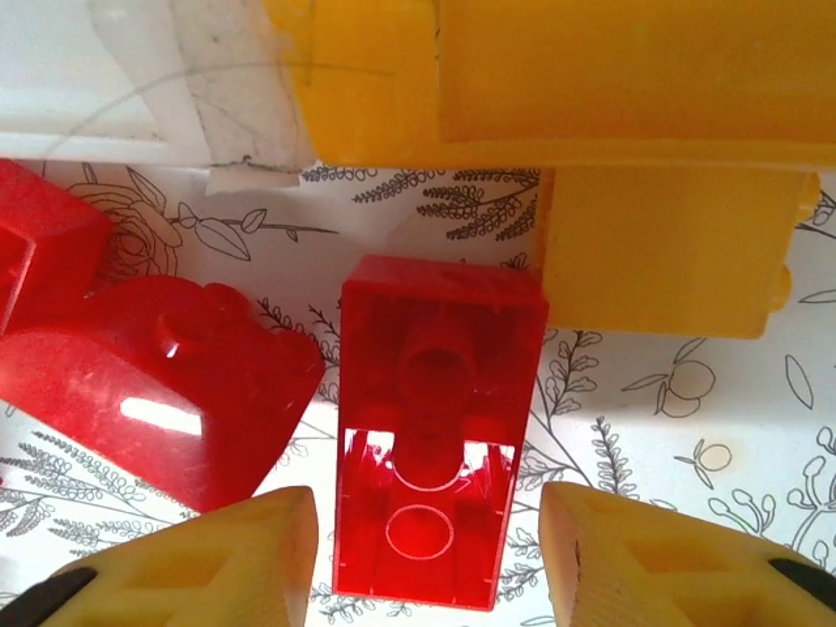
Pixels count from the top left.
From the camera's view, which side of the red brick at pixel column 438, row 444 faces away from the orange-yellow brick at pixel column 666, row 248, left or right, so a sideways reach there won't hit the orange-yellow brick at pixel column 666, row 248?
left
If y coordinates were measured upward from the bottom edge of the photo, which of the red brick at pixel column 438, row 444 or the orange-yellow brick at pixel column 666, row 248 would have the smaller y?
the red brick
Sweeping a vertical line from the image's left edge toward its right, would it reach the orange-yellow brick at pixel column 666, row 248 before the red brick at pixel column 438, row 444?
no
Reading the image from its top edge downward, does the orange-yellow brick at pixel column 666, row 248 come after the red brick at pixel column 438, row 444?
no
